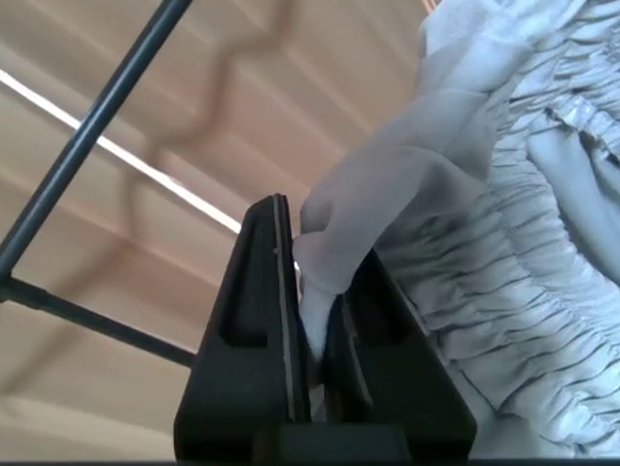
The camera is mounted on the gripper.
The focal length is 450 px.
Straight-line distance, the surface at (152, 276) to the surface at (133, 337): 0.232 m.
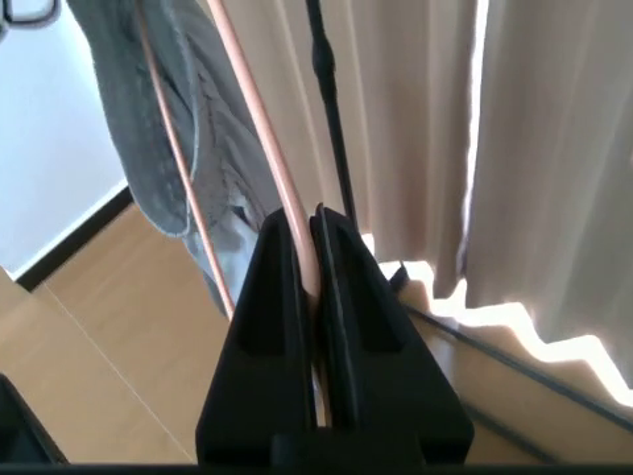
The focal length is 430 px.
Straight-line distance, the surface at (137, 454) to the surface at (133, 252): 0.833 m.
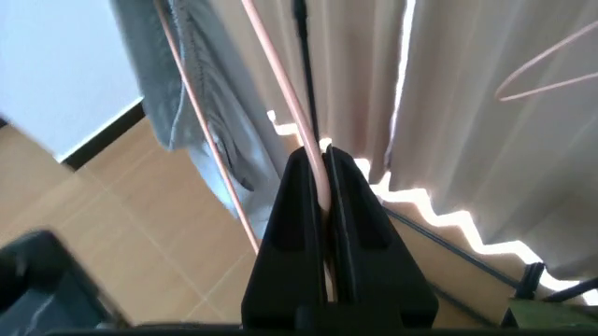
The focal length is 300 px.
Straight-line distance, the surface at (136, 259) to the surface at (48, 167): 0.997 m.
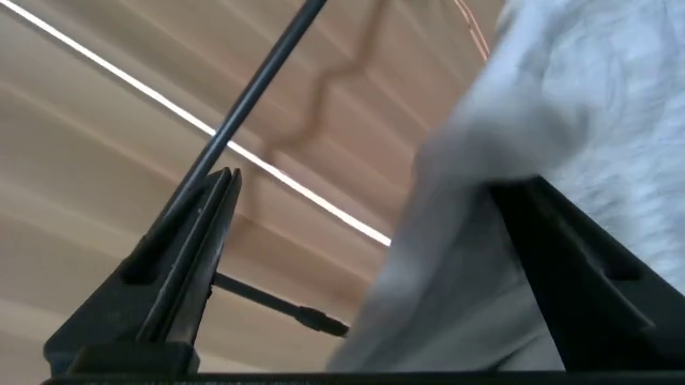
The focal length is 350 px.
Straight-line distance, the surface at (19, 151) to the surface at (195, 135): 0.246 m.
